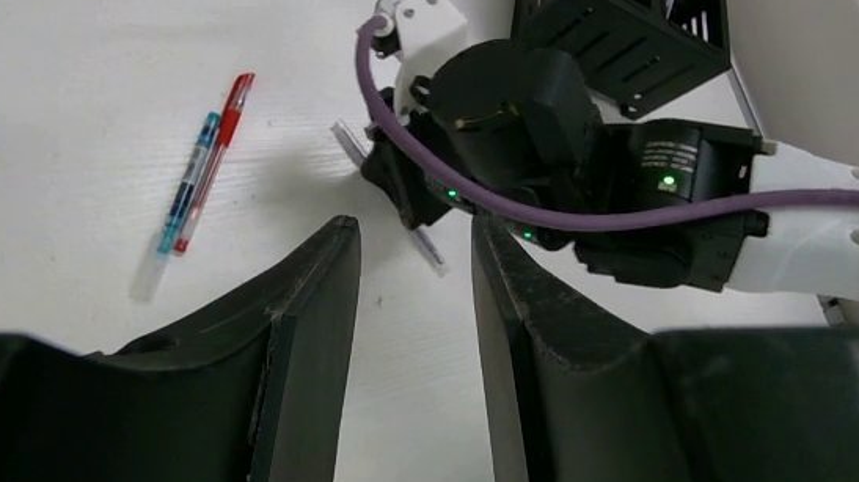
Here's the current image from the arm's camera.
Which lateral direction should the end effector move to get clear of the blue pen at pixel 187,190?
right
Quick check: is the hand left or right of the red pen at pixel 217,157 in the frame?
right
